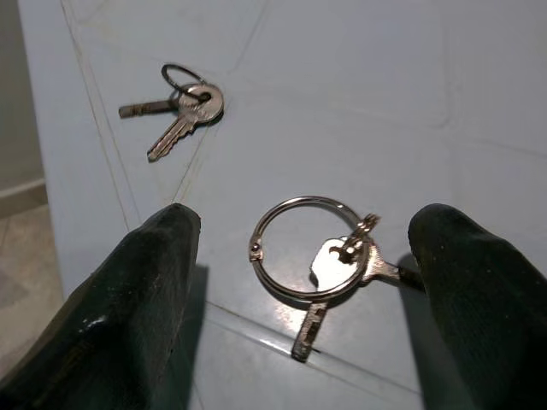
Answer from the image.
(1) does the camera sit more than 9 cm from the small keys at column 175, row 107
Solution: Yes.
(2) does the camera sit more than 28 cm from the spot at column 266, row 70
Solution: No.
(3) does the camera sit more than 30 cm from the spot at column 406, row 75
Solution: No.
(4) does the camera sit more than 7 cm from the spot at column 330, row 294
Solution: Yes.
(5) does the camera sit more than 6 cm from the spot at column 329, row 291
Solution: Yes.
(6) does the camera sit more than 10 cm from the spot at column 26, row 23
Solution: Yes.
